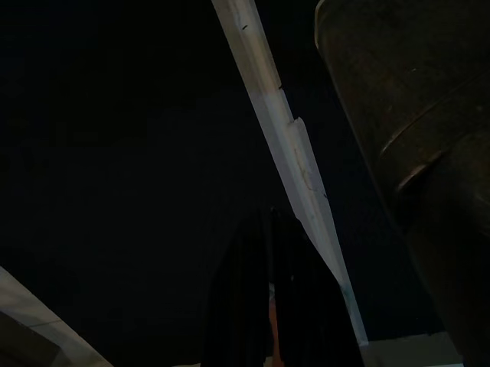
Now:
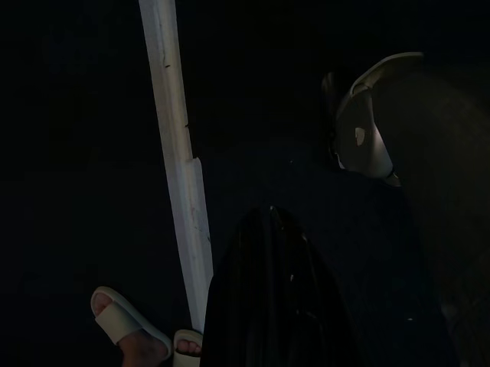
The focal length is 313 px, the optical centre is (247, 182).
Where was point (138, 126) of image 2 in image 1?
[228, 105]
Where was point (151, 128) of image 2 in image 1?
[241, 102]
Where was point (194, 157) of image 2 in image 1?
[295, 118]
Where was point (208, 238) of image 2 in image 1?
[324, 194]
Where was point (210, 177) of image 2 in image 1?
[317, 133]
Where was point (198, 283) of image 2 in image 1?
[320, 238]
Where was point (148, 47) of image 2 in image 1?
[217, 12]
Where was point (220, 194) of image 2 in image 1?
[330, 147]
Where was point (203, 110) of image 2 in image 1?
[296, 63]
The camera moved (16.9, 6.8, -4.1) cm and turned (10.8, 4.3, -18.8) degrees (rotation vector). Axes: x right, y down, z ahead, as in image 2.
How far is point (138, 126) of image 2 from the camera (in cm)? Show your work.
Match in image 1: (228, 105)
Lens distortion: small
Without the rotation = (228, 105) rotated by (-10.8, -4.3, 18.8) degrees = (221, 159)
Parallax in x = 221 - 138 = 83 px
Pixels from centre = 221 - 247 = -26 px
Depth = (focal length * move right - pixels from centre * move ahead) / parallax = (313 * 16.9 - (-26) * (-4.1)) / 83 = (5289.7 - 106.6) / 83 = 5183.1 / 83 = 62.4 cm
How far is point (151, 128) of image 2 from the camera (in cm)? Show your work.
Match in image 1: (241, 102)
Lens distortion: small
Without the rotation = (241, 102) rotated by (-10.8, -4.3, 18.8) degrees = (234, 160)
Parallax in x = 234 - 151 = 83 px
Pixels from centre = 234 - 247 = -13 px
Depth = (focal length * move right - pixels from centre * move ahead) / parallax = (313 * 16.9 - (-13) * (-4.1)) / 83 = (5289.7 - 53.3) / 83 = 5236.4 / 83 = 63.1 cm
